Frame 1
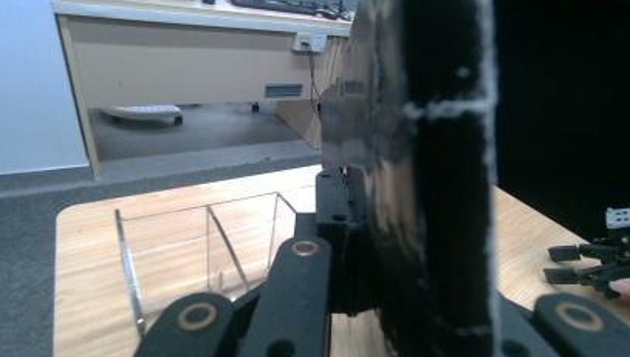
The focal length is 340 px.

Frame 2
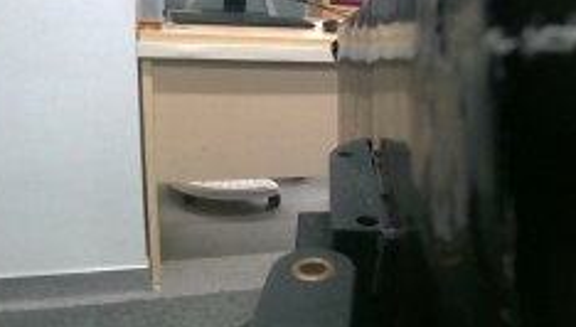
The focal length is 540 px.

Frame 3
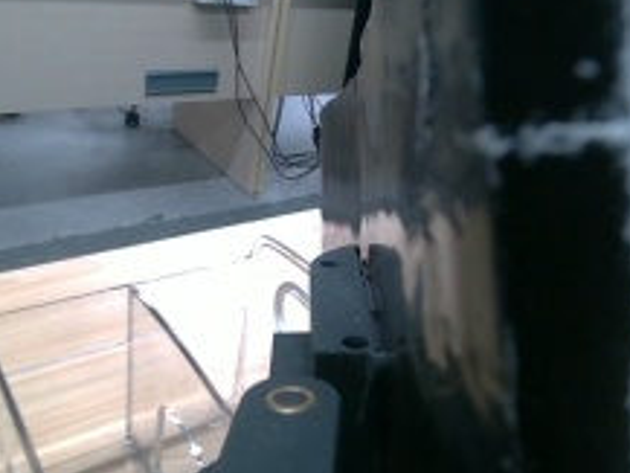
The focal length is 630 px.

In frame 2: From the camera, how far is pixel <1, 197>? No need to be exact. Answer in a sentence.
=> The camera is separated from pixel <1, 197> by 1.5 m.
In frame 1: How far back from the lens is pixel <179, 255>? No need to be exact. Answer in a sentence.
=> The estimated depth of pixel <179, 255> from the camera is 0.4 m.
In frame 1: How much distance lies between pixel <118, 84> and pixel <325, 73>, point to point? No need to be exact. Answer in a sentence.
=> Measured point to point, pixel <118, 84> and pixel <325, 73> are 1.0 m apart.
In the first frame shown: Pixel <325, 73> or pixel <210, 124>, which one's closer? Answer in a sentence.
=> Of pixel <210, 124> and pixel <325, 73>, the one in front from the camera's view is pixel <325, 73>.
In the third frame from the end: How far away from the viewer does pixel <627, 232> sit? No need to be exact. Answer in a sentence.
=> Pixel <627, 232> appears at a camera distance of 0.4 m.
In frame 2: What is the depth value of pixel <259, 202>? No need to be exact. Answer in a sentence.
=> Looking through the camera, pixel <259, 202> is about 2.2 m away.
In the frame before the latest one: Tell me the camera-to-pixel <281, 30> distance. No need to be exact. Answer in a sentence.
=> Looking through the camera, pixel <281, 30> is about 1.6 m away.
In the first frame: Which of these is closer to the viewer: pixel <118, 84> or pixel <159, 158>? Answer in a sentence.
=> From the camera's viewpoint, the closer of pixel <118, 84> and pixel <159, 158> is pixel <118, 84>.
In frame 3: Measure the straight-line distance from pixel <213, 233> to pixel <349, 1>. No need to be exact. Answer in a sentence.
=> The distance separating pixel <213, 233> and pixel <349, 1> is roughly 1.5 m.
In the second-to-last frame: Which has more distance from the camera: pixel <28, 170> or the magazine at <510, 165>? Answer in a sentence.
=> As for the magazine at <510, 165> and pixel <28, 170>, the farther away is pixel <28, 170>.
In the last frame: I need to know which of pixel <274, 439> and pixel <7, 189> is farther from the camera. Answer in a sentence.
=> From the camera's viewpoint, the farther of pixel <274, 439> and pixel <7, 189> is pixel <7, 189>.
